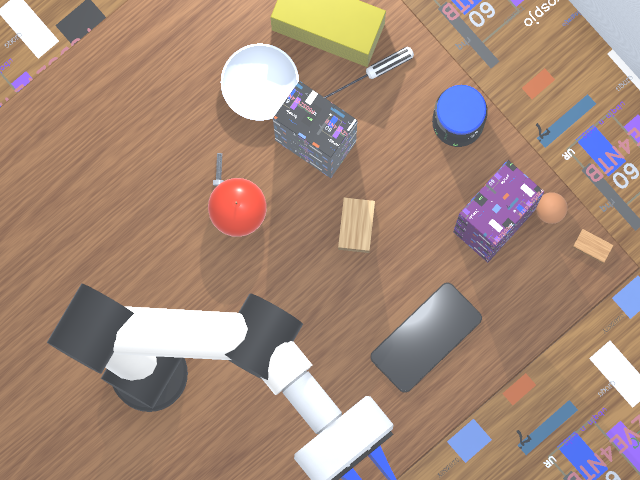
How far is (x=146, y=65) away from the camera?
3.834 metres

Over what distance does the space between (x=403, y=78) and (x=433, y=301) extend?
1.030 feet

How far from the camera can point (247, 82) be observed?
3.827 m

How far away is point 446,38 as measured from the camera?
4.561 meters

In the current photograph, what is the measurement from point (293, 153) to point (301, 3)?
0.691 feet

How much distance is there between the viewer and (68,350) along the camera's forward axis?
3.445 metres

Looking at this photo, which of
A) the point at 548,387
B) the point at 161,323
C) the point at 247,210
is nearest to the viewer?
the point at 161,323

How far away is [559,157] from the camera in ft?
14.873

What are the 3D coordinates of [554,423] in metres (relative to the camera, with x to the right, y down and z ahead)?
(0.379, 0.296, 4.475)

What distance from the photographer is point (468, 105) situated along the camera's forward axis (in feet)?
12.214

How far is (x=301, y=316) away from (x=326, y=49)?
0.371m

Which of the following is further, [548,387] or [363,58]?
[548,387]

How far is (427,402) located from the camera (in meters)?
3.771

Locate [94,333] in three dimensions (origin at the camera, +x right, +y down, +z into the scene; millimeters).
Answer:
(-281, 116, 3449)

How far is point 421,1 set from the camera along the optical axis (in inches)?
179.88

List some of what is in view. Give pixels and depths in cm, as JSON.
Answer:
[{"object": "bowl", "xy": [258, 81], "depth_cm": 382.7}, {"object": "box", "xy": [498, 211], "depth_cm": 362.6}]

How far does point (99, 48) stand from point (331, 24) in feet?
1.093

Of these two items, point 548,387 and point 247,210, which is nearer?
point 247,210
